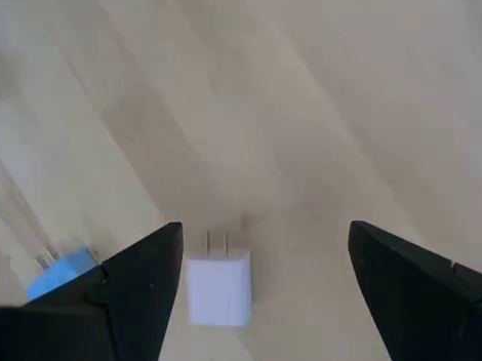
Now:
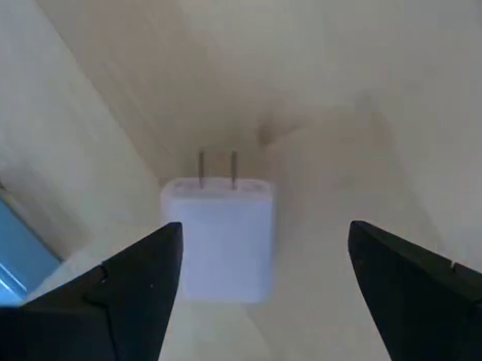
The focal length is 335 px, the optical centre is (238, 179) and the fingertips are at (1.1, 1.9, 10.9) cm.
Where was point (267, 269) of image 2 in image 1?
[249, 305]
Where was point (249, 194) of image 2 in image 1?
[237, 257]
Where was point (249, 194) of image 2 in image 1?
[237, 257]
